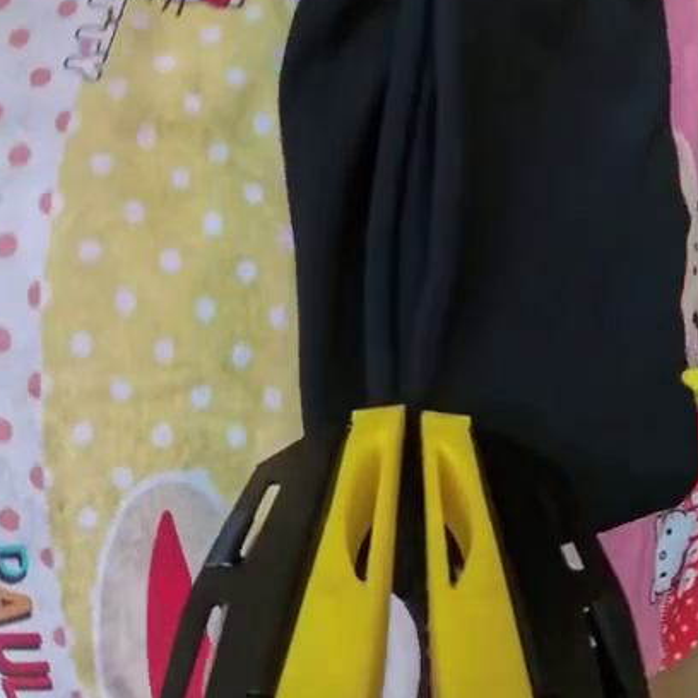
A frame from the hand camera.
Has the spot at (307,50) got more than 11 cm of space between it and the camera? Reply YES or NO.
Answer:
YES.
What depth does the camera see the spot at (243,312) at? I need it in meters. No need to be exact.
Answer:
0.17 m.
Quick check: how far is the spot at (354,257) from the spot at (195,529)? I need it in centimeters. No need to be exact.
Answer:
12 cm.
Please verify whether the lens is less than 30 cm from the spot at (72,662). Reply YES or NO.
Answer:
YES.
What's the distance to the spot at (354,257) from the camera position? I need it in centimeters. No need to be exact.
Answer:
18 cm.
